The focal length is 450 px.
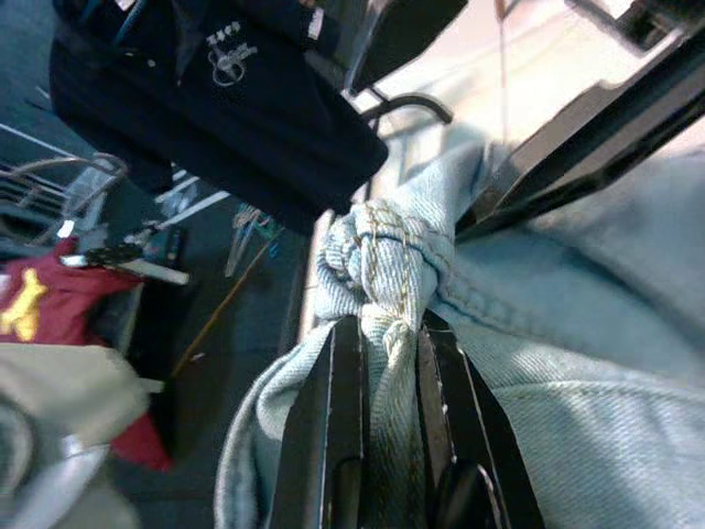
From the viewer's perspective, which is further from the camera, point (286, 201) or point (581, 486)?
point (286, 201)

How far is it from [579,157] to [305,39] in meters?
0.678

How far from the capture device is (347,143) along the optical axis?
829 mm

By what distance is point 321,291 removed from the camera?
0.394 feet

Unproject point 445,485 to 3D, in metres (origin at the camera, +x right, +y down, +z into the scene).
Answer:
(0.013, 0.033, 0.067)

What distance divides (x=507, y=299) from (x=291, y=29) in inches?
26.80

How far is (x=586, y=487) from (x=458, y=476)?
0.037 meters

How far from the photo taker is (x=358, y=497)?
0.064 m

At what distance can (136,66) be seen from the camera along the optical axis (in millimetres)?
664

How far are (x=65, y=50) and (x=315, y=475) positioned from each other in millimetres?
783

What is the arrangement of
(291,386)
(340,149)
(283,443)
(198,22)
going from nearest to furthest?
(283,443) < (291,386) < (198,22) < (340,149)

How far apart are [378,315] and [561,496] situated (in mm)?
50

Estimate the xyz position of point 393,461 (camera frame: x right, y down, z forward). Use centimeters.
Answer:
(0.6, 3.4, 7.8)

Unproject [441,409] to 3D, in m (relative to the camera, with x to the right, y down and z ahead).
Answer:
(0.014, 0.024, 0.075)

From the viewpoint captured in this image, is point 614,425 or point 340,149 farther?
point 340,149

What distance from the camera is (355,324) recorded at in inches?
3.79

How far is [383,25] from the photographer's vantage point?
13.7 centimetres

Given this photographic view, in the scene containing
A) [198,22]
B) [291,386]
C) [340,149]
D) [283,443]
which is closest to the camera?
[283,443]

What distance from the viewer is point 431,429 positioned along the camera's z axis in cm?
7.5

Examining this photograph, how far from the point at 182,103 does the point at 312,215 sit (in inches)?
12.09

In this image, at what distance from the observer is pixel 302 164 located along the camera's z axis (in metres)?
0.831

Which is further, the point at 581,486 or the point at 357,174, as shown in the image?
the point at 357,174

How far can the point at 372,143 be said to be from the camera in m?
0.847
